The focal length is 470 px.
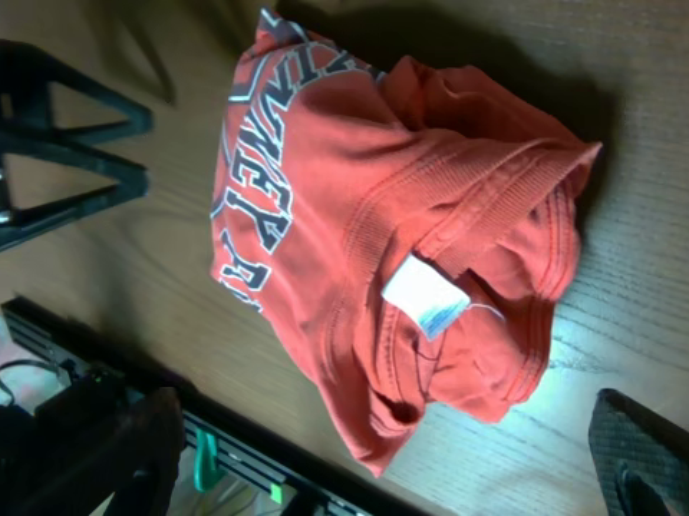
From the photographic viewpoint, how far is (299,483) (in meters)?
0.417

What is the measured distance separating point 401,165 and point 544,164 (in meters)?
0.056

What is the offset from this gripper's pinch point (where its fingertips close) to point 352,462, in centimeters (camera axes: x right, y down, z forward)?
(-0.1, 14.0, 30.2)

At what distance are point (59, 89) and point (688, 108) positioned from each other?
1.430 feet

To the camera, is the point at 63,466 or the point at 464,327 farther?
the point at 464,327

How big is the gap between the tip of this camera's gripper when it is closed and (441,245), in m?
0.115

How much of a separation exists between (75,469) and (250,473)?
427mm

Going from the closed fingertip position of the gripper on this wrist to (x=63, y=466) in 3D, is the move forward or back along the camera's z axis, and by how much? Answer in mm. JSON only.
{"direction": "back", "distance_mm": 28}

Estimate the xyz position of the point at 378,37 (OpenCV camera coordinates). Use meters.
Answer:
(0.018, -0.114, 0.240)

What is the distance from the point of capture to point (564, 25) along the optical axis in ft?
0.637

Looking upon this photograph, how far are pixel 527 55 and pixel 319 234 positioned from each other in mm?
128

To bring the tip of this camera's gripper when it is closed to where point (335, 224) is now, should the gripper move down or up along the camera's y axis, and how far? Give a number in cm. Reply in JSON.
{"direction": "up", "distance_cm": 5.0}

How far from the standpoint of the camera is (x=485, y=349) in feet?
0.692

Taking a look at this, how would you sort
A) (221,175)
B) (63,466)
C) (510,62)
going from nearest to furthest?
(63,466), (510,62), (221,175)

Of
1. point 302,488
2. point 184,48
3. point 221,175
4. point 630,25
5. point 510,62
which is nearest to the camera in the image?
point 630,25

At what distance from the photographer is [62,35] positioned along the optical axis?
0.366 metres

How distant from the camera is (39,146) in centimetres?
22.0

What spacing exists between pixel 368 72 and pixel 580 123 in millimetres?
101

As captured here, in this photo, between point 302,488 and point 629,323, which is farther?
point 302,488

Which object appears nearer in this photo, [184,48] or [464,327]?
[464,327]

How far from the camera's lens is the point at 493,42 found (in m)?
0.212

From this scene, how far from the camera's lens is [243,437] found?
44.5cm

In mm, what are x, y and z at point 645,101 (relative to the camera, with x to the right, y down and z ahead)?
(130, -68, 189)

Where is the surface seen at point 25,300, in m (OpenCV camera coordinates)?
(-0.387, 0.052, 0.599)

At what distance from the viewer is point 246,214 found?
0.869 ft

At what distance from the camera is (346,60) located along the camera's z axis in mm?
211

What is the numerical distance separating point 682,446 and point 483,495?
310mm
